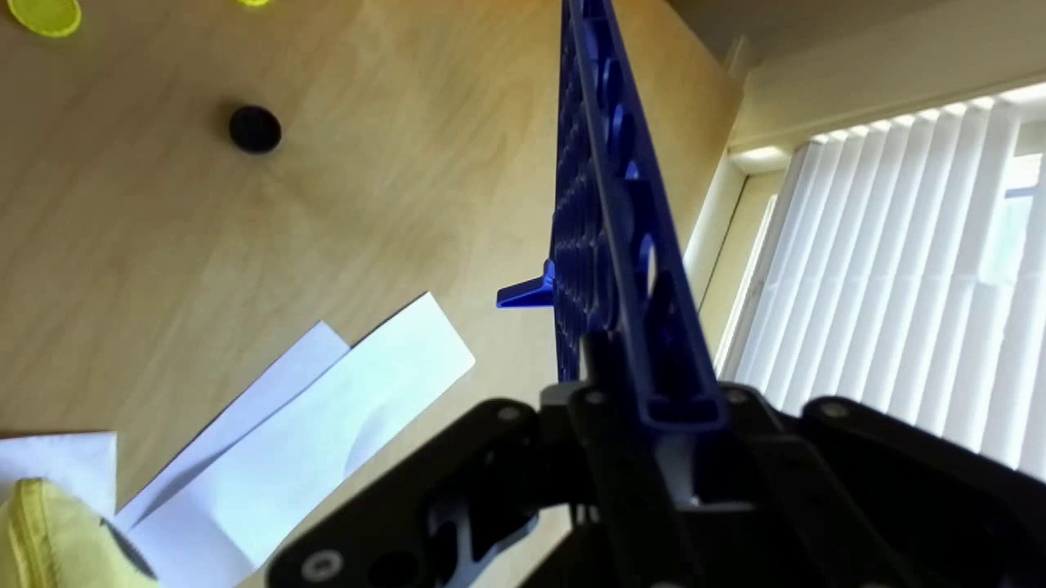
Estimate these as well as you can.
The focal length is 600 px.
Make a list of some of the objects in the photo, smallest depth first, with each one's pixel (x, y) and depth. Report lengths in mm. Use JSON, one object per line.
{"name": "yellow fabric pouch", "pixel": [49, 538], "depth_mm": 308}
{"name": "white paper", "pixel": [83, 465], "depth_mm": 354}
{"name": "white paper", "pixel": [223, 526], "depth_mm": 394}
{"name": "black round disc", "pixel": [254, 129], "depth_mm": 408}
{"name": "white paper", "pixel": [319, 348], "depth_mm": 436}
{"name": "white vertical blind", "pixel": [901, 282], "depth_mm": 530}

